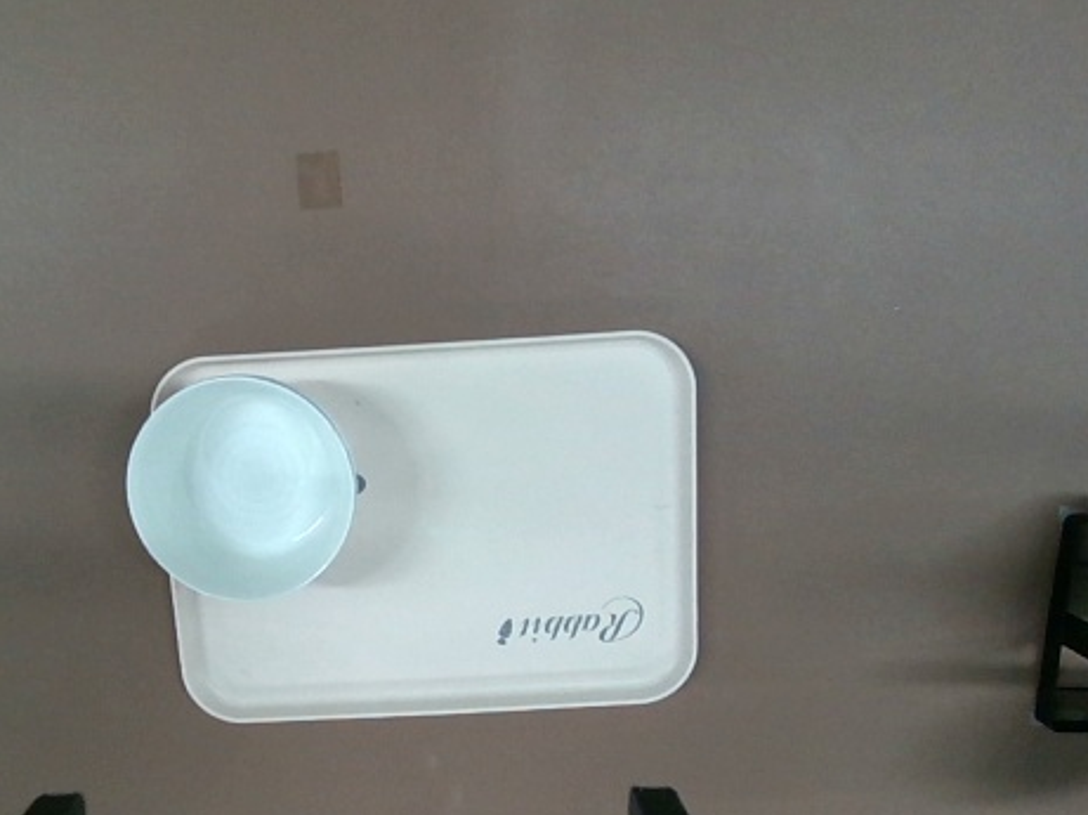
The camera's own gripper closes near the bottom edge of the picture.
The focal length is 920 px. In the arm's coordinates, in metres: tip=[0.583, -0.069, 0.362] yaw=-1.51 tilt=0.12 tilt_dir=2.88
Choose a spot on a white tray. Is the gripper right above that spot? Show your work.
White tray: pixel (515, 570)
Spot straight below the gripper: (426, 439)
Gap right in the picture ≈ 0.051 m
Gap up in the picture ≈ -0.079 m
Picture right, in the arm's axes = (cos(yaw), sin(yaw)) = (cos(-1.51), sin(-1.51)) = (0.061, -0.998)
Picture up, in the arm's axes = (-sin(yaw), cos(yaw)) = (0.998, 0.061)
Move = gap right * picture right + gap up * picture up = 0.051 * (0.061, -0.998) + (-0.079) * (0.998, 0.061) = (-0.076, -0.056) m
Goal = tip + move = (0.583, -0.069) + (-0.076, -0.056) = (0.507, -0.125) m
Distance to move = sqrt((-0.076)^2 + (-0.056)^2) = 0.094 m
Lined up (within 0.02 m)? 0.094 >= 0.02, so no
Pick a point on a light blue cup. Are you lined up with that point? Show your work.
Light blue cup: pixel (241, 473)
Spot straight below the gripper: (426, 439)
Gap right in the picture ≈ -0.103 m
Gap up in the picture ≈ -0.016 m
Picture right, in the arm's axes = (cos(yaw), sin(yaw)) = (cos(-1.51), sin(-1.51)) = (0.061, -0.998)
Picture up, in the arm's axes = (-sin(yaw), cos(yaw)) = (0.998, 0.061)
Move = gap right * picture right + gap up * picture up = -0.103 * (0.061, -0.998) + (-0.016) * (0.998, 0.061) = (-0.022, 0.102) m
Goal = tip + move = (0.583, -0.069) + (-0.022, 0.102) = (0.561, 0.033) m
Distance to move = sqrt((-0.022)^2 + 0.102^2) = 0.104 m
Lined up (within 0.02 m)? 0.104 >= 0.02, so no
